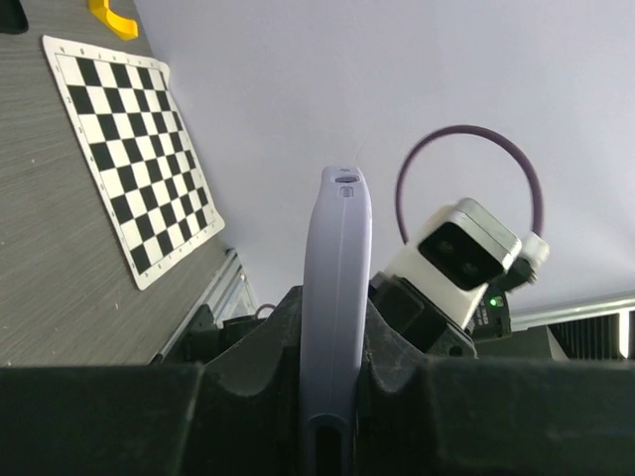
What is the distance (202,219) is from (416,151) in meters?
0.44

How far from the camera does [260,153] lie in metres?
0.87

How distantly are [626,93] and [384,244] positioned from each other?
528 mm

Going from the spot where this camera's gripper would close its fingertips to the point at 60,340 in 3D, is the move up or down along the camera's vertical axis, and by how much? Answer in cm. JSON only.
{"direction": "down", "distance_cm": 8.9}

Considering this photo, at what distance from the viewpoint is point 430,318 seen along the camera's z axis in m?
0.23

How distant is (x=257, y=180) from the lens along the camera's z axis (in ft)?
2.93

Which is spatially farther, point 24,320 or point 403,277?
point 24,320

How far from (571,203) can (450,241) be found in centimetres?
75.1

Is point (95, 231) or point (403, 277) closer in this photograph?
point (403, 277)

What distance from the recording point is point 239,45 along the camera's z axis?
2.603 ft

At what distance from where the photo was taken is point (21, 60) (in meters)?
0.48

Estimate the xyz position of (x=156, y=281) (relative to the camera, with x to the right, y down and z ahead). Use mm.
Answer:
(-241, 64, 648)

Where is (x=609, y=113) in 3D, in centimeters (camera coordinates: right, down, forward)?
(54.3, -23.2, 76.8)

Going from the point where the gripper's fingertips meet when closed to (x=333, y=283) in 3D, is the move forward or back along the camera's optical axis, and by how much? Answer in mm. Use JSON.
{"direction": "back", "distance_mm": 67}

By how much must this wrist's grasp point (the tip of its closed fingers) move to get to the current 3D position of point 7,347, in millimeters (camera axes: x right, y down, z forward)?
(-285, 82, 248)

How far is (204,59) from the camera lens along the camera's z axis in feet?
2.66

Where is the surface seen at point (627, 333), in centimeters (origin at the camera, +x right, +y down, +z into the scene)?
(276.5, 85.2, 368.0)

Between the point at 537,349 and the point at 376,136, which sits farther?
the point at 537,349

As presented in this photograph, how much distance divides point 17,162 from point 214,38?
0.47 m

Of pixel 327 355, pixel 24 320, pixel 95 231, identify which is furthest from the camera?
pixel 95 231

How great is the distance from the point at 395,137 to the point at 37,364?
0.67m

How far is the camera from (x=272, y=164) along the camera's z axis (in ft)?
2.87

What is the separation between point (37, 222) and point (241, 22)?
0.52m

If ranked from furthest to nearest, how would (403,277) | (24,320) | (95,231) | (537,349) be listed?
(537,349)
(95,231)
(24,320)
(403,277)

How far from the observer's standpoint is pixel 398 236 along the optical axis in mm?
908

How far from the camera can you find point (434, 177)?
85.1 cm

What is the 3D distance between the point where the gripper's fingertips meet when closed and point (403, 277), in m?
0.11
